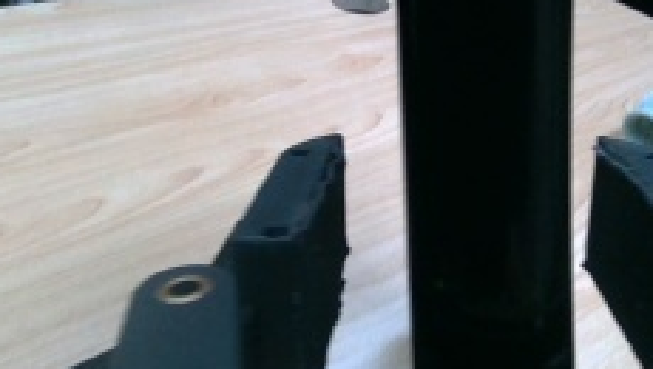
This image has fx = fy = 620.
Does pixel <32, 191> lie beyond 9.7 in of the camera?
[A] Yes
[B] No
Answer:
[A] Yes
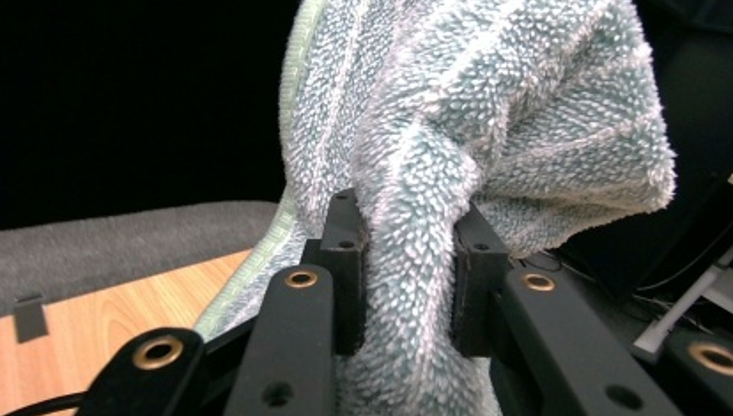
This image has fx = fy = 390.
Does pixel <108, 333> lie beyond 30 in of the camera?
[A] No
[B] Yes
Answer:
[A] No
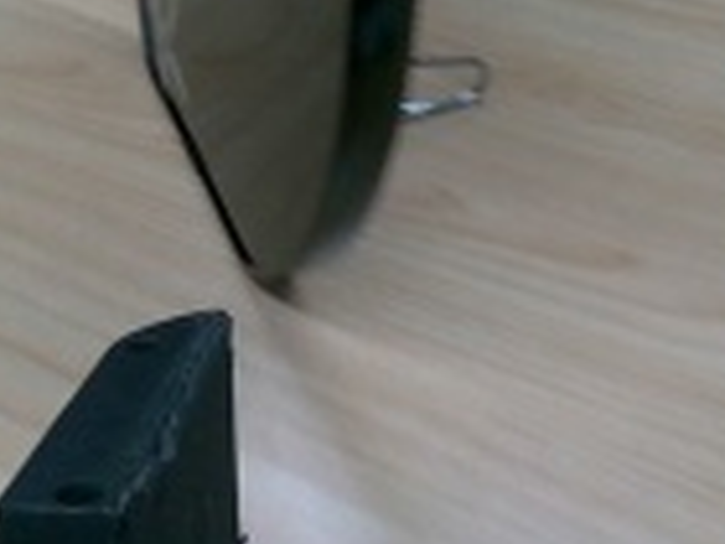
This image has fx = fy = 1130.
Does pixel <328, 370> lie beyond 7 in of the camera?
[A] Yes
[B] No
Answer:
[A] Yes
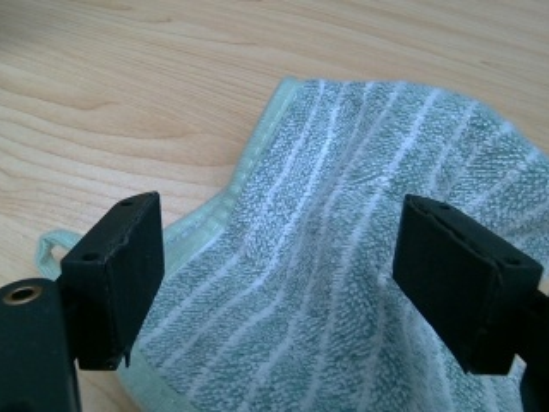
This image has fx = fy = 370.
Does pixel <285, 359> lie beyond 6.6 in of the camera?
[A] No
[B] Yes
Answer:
[A] No
